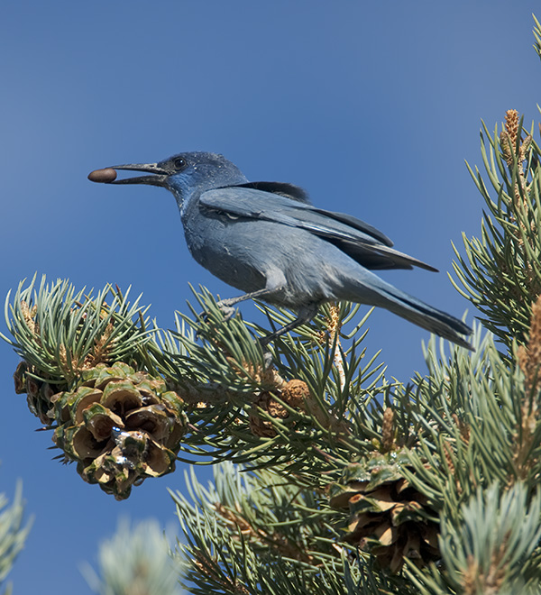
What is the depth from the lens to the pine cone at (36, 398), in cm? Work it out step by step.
Edges: (19, 362), (65, 389)
Real size across the view ≈ 2.8 cm
Apparent size = sqrt((65 - 19)^2 + (389 - 362)^2) = 53 px
Focal length ≈ 12050 px
Depth = focal length * real size / apparent size = 12050 * 2.8 / 53 = 636.6 cm
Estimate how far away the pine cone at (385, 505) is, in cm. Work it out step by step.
Edges: (371, 454), (427, 564)
Real size across the view ≈ 6.0 cm
Apparent size = sqrt((427 - 371)^2 + (564 - 454)^2) = 123 px
Depth = focal length * real size / apparent size = 12050 * 6.0 / 123 = 587.8 cm
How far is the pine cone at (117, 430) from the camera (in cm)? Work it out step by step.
Edges: (117, 362), (117, 500)
Real size across the view ≈ 7.1 cm
Apparent size = 500 - 362 = 138 px
Depth = focal length * real size / apparent size = 12050 * 7.1 / 138 = 620.0 cm
